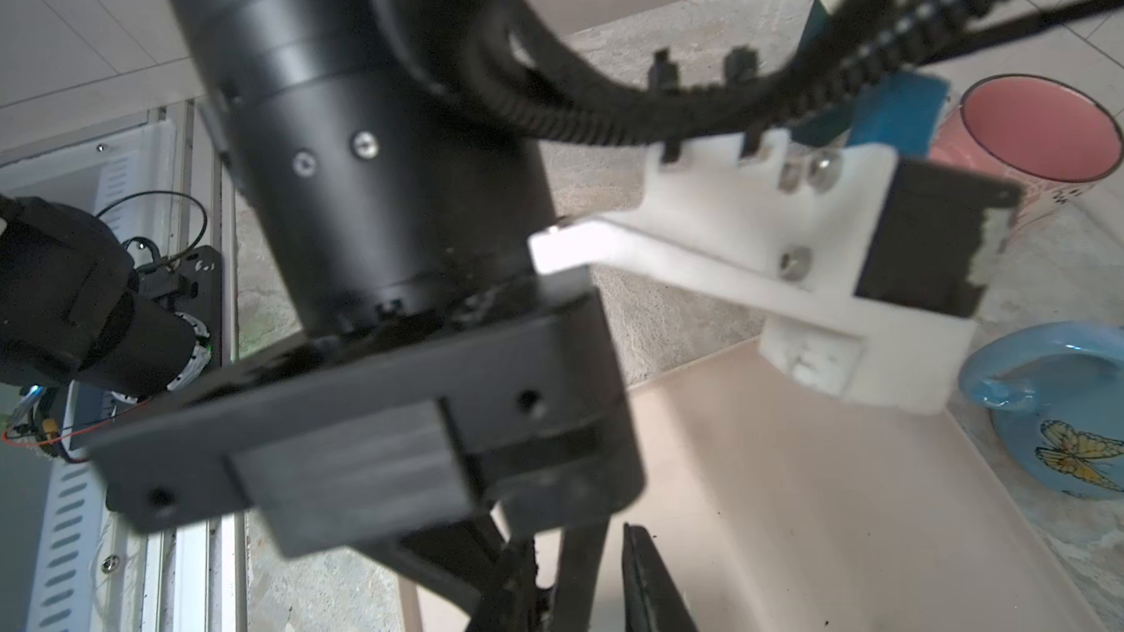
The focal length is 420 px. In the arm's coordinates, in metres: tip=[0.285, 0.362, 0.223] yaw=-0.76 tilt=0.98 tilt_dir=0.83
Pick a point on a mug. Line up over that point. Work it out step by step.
Mug: pixel (1026, 132)
Going straight down, the gripper lands at: (573, 554)
Offset right in the image ≈ 0.307 m
Offset up in the image ≈ 0.238 m
Image right, in the arm's axes = (cos(yaw), sin(yaw)) = (cos(-0.76), sin(-0.76)) = (0.725, -0.689)
Image up, in the arm's axes = (-sin(yaw), cos(yaw)) = (0.689, 0.725)
Move = offset right * image right + offset up * image up = 0.307 * (0.725, -0.689) + 0.238 * (0.689, 0.725) = (0.387, -0.039) m
Target = tip + move = (0.285, 0.362) + (0.387, -0.039) = (0.672, 0.323) m
Length of the move = sqrt(0.387^2 + (-0.039)^2) = 0.389 m
Lined up already (within 0.02 m)? 0.389 >= 0.02, so no
